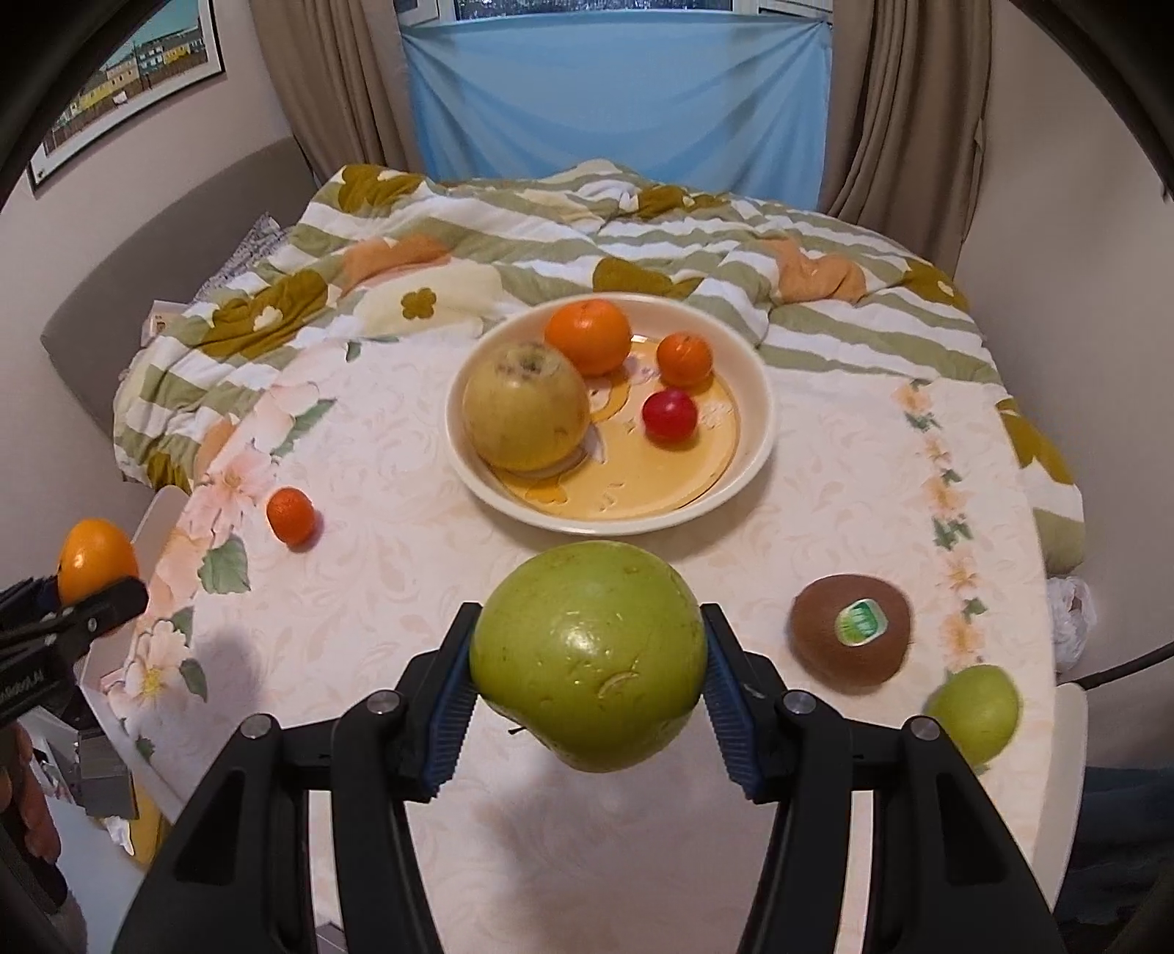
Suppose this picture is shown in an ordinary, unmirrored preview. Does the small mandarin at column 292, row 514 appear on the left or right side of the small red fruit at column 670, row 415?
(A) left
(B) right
A
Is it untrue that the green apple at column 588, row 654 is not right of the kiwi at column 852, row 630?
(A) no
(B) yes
A
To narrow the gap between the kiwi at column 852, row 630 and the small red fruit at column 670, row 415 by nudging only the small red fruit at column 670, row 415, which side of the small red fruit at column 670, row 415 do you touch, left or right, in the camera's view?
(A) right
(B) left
B
